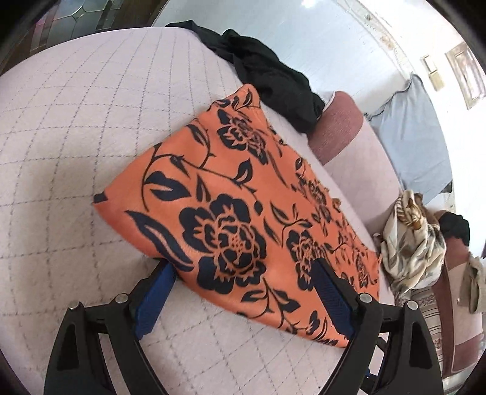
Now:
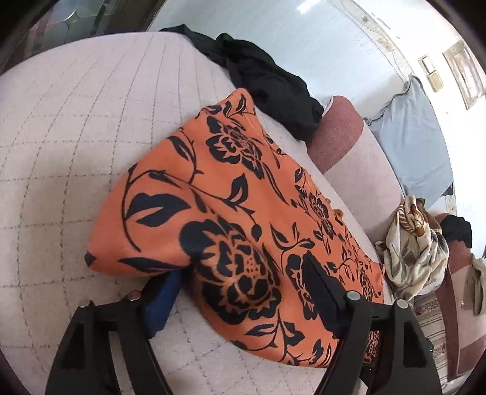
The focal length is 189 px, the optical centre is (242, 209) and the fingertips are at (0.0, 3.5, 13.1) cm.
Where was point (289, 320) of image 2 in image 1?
[280, 288]
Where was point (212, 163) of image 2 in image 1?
[222, 148]
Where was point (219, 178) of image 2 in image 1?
[227, 161]
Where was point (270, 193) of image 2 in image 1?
[272, 177]
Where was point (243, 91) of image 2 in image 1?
[250, 86]
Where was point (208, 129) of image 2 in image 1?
[219, 121]
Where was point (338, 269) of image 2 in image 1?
[334, 251]
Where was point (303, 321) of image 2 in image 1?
[298, 291]
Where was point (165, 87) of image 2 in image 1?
[178, 81]
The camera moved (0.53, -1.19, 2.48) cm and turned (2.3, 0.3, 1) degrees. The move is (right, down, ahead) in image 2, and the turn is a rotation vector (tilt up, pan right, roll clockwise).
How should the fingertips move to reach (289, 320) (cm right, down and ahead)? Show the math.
Match in image 1: (280, 288)
Lens distortion: too large to triangulate
Depth: about 11.3 cm
Right of the camera: about 3.3 cm
Down from the camera: about 7.8 cm
Offset = (right, down, depth) - fingertips = (3.3, 7.8, 11.3) - (0.0, 3.5, 13.1) = (3.3, 4.3, -1.8) cm
Is that point where the fingertips would close? no
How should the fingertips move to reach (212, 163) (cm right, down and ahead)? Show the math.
Match in image 1: (222, 148)
Lens distortion: small
Corrected for the turn = (222, 148) rotated by (-2.3, -0.3, -1) degrees = (220, 157)
Shift in x = 220 - 212 = 8 px, too small to triangulate
Depth: about 13.4 cm
Right of the camera: about -2.2 cm
Down from the camera: about -3.4 cm
Offset = (right, down, depth) - fingertips = (-2.2, -3.4, 13.4) - (0.0, 3.5, 13.1) = (-2.2, -6.9, 0.3) cm
Is that point where the fingertips would close? no
